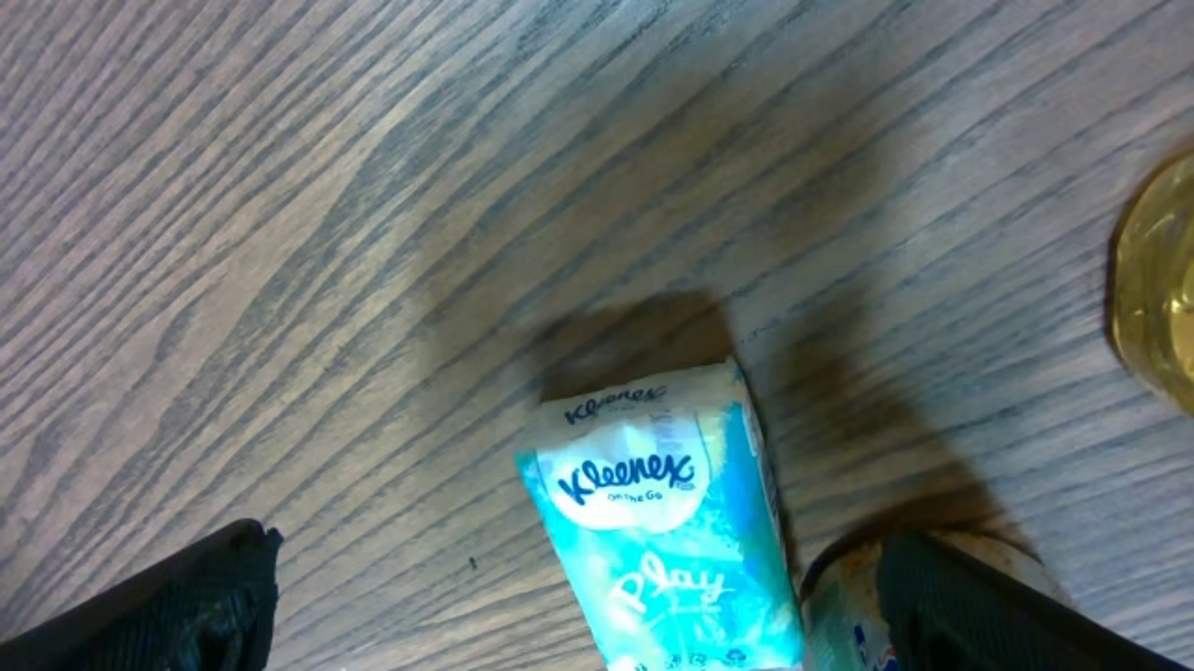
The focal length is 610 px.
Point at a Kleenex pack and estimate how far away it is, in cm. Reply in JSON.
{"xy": [640, 463], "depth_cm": 12.8}
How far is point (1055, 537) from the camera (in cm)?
15.0
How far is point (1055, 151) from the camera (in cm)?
11.8
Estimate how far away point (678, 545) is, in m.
0.13
